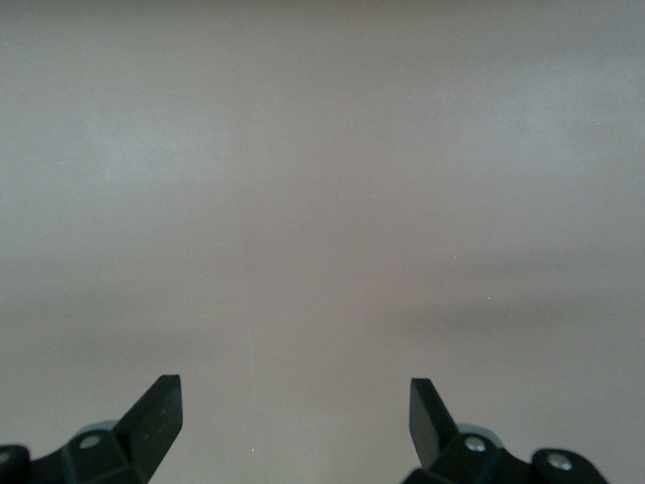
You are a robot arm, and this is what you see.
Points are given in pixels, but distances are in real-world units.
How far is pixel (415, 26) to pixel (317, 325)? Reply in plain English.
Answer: That's roughly 43.4 cm.
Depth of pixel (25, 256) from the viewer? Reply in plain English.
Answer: Roughly 56.5 cm.
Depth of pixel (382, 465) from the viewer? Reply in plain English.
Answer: Approximately 60.2 cm.
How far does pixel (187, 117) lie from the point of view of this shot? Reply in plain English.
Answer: I'd say 53.7 cm.
